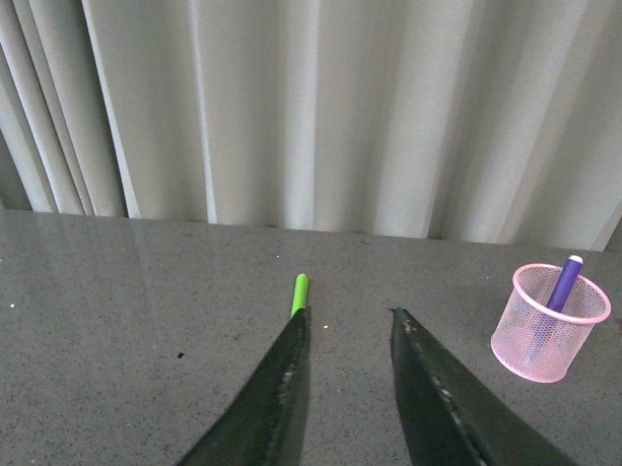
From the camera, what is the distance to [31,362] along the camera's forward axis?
415 millimetres

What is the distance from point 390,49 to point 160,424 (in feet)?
1.705

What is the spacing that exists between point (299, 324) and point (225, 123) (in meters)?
0.547

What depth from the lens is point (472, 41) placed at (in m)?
0.522

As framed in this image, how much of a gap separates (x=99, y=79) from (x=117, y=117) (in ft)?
0.217

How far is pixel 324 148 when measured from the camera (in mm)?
596

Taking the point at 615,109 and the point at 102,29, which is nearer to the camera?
the point at 102,29

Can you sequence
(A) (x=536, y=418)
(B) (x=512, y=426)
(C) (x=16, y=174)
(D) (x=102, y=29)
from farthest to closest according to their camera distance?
(C) (x=16, y=174), (D) (x=102, y=29), (A) (x=536, y=418), (B) (x=512, y=426)

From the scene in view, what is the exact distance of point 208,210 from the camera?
681 millimetres

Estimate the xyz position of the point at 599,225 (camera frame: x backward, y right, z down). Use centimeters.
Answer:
(-64.9, 46.6, -1.1)

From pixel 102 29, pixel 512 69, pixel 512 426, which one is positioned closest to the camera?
pixel 512 426

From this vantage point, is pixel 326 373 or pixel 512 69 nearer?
pixel 326 373

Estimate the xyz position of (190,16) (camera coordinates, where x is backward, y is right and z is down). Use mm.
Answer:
(-512, -153, -274)

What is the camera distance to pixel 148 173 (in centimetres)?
64.3

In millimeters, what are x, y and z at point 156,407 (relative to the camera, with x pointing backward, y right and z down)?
(-376, -145, 164)

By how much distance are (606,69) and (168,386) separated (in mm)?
686

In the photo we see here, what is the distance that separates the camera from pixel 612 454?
36.0 centimetres

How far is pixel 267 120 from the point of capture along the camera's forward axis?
61.3 centimetres

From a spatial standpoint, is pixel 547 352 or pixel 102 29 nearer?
pixel 547 352

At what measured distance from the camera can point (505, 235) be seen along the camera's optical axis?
67.4cm

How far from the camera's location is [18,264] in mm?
561

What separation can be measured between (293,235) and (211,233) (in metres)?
0.134

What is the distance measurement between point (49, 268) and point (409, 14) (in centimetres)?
59.0
